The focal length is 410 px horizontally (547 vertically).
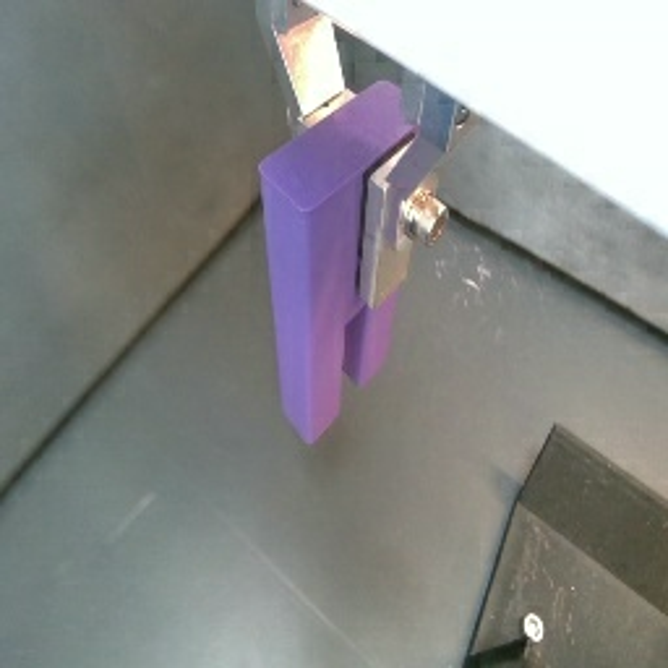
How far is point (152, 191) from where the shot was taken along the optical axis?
0.29 m

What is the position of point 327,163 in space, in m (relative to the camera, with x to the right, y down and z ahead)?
(0.000, -0.041, 0.129)

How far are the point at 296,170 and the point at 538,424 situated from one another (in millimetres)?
219

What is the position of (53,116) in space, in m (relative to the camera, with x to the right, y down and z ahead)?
(-0.168, -0.102, 0.249)

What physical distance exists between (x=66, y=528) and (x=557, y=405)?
310 mm

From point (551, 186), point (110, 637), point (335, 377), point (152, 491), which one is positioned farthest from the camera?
point (551, 186)

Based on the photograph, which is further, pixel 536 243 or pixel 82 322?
pixel 536 243

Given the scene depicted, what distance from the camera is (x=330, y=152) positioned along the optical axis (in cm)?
13.1

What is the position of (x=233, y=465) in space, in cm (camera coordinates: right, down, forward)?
(-5.7, 5.9, 25.1)

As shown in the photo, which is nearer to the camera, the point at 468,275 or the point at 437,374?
the point at 437,374

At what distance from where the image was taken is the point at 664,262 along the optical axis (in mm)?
285

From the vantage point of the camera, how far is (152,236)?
0.945 ft

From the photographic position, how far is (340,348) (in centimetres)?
17.2

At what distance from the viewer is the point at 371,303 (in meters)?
0.16

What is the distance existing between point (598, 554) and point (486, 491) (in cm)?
6.1

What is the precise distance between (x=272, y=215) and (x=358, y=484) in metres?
0.15

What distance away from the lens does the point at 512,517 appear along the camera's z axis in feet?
0.77

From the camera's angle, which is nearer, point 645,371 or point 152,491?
point 152,491

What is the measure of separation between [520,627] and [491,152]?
253mm

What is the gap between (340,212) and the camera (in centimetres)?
13.1

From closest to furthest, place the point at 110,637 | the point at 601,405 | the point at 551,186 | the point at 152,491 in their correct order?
the point at 110,637, the point at 152,491, the point at 601,405, the point at 551,186

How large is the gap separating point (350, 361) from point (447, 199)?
0.622 feet

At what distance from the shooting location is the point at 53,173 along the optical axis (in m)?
0.25
